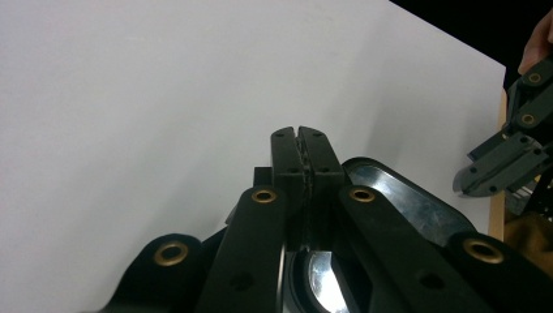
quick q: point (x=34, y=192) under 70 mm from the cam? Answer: Nope
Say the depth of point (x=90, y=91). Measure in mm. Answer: Approximately 202 mm
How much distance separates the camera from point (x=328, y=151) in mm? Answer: Approximately 97 mm
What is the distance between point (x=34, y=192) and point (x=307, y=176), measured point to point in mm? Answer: Approximately 167 mm
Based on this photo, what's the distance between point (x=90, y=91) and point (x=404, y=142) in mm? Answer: Approximately 264 mm
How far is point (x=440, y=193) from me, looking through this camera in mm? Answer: Approximately 246 mm
